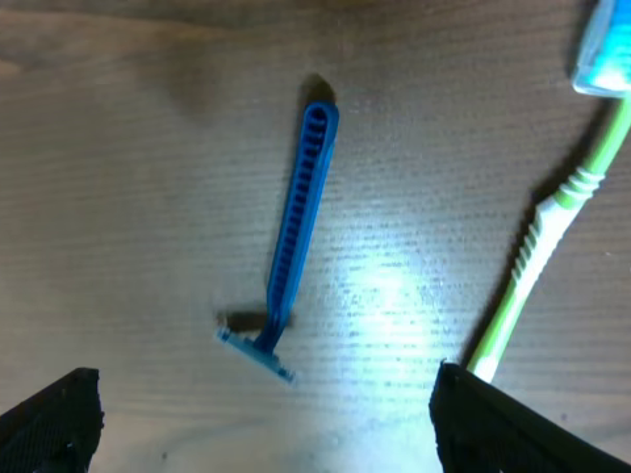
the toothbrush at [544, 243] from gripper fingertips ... 12.5 cm.
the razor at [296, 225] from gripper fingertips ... 8.0 cm.
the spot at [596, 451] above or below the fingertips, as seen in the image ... Below.
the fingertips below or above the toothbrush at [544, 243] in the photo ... Below.
